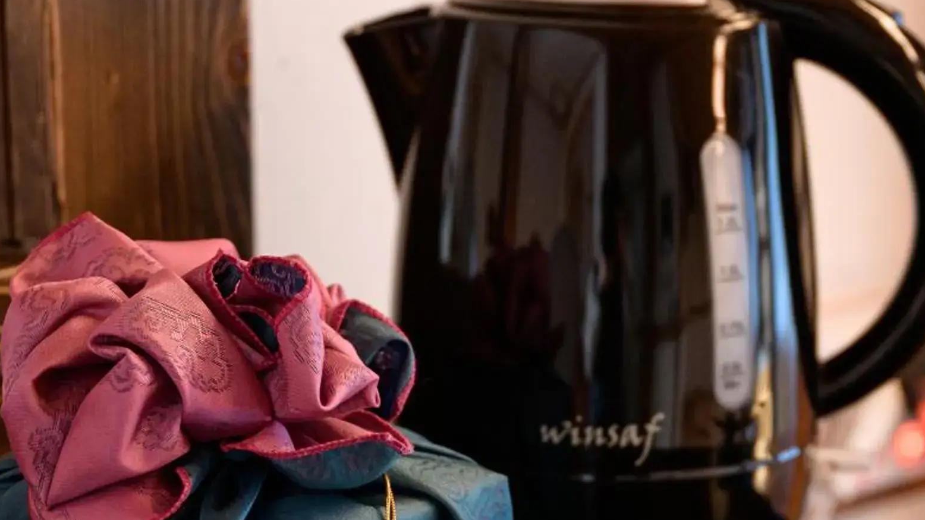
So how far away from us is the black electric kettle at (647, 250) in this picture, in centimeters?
About 100.7 centimeters.
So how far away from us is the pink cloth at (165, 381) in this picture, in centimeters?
About 88.0 centimeters.
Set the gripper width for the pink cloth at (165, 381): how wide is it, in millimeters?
My estimate is 117 millimeters.
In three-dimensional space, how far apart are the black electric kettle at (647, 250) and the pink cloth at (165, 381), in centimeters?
20.9 centimeters
